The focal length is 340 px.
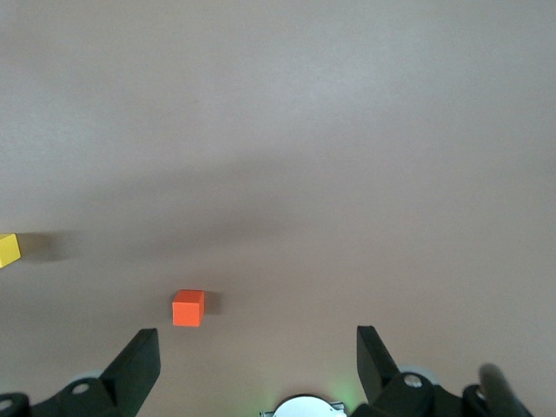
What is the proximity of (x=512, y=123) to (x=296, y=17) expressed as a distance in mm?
417

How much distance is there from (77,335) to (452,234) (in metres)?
0.779

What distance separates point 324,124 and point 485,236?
378 millimetres

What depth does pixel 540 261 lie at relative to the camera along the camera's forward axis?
2.145 feet

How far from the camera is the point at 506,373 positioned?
72.1 cm

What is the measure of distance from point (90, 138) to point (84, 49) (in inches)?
5.67

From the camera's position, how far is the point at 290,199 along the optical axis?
618mm

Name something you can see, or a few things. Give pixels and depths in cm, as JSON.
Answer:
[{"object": "yellow cube", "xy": [8, 249], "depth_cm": 60.9}]

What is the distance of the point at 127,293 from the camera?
66.6 centimetres

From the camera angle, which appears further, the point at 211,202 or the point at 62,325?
the point at 62,325

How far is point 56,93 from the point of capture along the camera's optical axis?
1.860 feet

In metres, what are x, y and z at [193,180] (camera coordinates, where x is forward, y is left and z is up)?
(0.608, 0.157, 0.054)

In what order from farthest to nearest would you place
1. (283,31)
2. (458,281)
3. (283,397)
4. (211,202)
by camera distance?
1. (283,397)
2. (458,281)
3. (211,202)
4. (283,31)

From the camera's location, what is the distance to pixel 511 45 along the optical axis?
1.812 feet

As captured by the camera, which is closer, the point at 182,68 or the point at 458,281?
the point at 182,68

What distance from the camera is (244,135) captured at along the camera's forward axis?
0.588 metres

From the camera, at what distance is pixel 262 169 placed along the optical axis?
604 millimetres

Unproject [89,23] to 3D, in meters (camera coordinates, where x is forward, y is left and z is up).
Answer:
(0.540, 0.310, 0.302)
